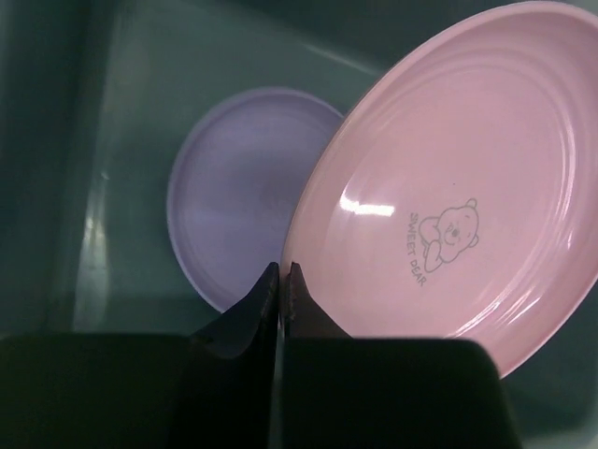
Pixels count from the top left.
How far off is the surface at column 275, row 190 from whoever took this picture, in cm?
31cm

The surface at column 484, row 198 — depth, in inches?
7in

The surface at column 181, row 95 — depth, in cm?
29cm

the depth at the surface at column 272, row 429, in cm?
7cm

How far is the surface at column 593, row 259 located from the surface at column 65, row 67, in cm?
32cm

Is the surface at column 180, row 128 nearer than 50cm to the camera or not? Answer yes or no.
Yes

